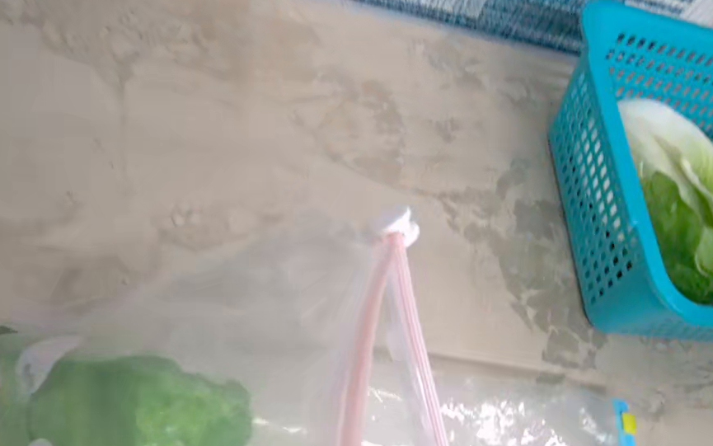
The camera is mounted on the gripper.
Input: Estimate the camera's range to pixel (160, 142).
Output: 405 mm
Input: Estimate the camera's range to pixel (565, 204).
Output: 482 mm
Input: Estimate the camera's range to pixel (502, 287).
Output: 432 mm
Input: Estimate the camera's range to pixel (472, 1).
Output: 585 mm
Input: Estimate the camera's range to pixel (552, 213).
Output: 487 mm
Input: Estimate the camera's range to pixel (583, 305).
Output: 447 mm
